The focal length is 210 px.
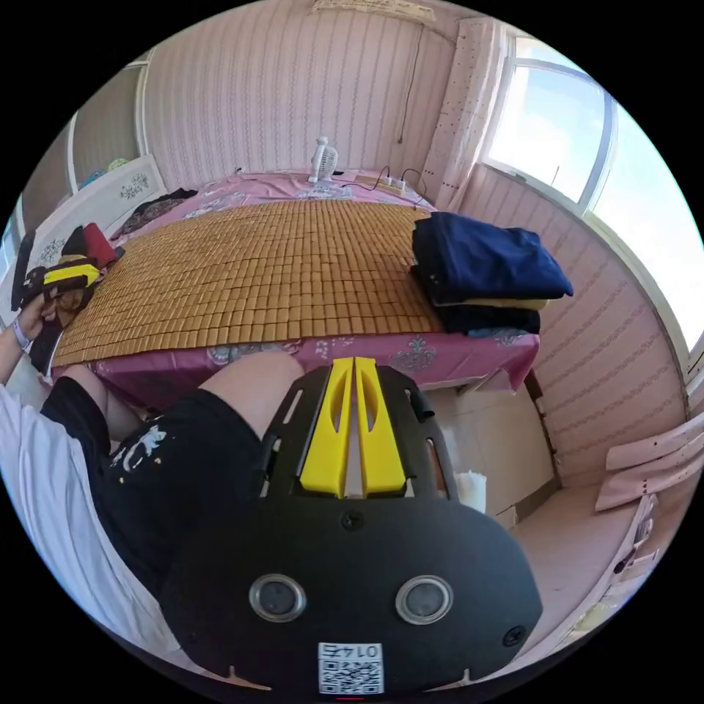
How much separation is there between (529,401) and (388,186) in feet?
4.70

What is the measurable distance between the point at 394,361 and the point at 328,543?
37.2cm

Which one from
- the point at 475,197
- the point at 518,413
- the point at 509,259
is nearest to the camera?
the point at 509,259

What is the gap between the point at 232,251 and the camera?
18.50 inches

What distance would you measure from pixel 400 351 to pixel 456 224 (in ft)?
0.90

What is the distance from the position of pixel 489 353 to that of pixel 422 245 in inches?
11.85

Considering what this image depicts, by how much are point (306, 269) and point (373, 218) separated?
1.359 ft

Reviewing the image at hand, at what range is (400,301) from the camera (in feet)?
1.33

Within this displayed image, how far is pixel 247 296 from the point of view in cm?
37.9

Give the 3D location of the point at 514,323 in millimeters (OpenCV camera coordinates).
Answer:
(324, -70, 333)

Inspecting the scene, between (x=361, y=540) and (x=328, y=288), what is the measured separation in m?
0.42

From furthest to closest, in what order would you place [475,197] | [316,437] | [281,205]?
[475,197]
[281,205]
[316,437]

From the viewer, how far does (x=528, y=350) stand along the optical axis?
473 mm

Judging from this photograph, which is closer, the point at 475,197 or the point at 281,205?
the point at 281,205

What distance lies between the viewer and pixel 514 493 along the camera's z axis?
0.62 m

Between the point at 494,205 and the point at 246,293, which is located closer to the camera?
the point at 246,293

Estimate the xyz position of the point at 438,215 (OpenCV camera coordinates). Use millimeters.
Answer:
(178, -296, 343)

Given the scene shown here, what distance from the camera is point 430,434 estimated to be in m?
0.07

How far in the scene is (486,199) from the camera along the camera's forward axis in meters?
0.94

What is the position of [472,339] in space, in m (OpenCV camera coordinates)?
(0.254, -0.041, 0.392)

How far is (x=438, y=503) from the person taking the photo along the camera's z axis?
0.05 metres

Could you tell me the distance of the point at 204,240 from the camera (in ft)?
1.70

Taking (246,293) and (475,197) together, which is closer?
(246,293)
